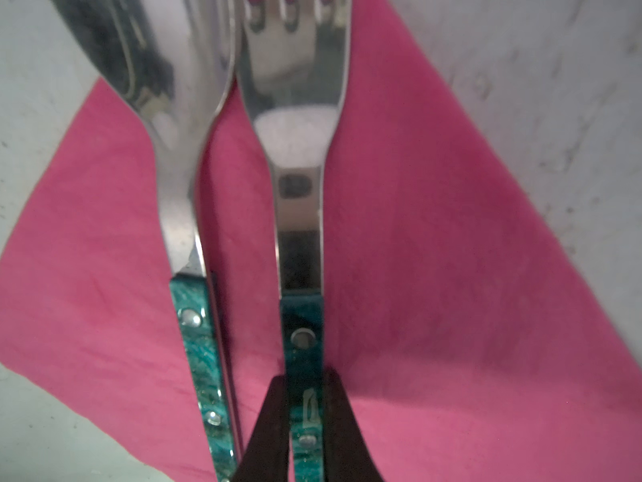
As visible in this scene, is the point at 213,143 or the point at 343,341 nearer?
the point at 213,143

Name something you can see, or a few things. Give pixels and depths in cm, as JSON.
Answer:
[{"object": "fork", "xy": [300, 200], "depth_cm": 6.5}, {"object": "spoon", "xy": [180, 188], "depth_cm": 6.6}]

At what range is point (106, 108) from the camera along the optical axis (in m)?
0.07

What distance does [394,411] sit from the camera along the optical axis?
3.87 inches

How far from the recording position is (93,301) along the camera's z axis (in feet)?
0.31

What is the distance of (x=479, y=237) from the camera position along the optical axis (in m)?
0.07

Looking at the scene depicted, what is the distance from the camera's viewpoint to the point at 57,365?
114mm

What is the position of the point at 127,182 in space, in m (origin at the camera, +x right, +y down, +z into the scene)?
(-0.055, -0.016, 0.073)

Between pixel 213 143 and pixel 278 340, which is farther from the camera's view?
pixel 278 340

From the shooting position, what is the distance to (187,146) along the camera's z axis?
0.205 ft

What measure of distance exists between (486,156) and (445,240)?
0.066ft

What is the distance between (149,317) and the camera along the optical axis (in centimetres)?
9.4

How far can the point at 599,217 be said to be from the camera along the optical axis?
0.223 feet

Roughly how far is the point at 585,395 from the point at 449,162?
0.08m

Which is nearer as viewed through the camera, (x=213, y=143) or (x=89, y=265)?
(x=213, y=143)

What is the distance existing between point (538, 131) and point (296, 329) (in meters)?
0.07

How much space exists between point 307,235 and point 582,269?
70 mm

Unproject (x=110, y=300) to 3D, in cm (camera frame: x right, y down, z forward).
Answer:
(-7.5, 2.0, 9.2)
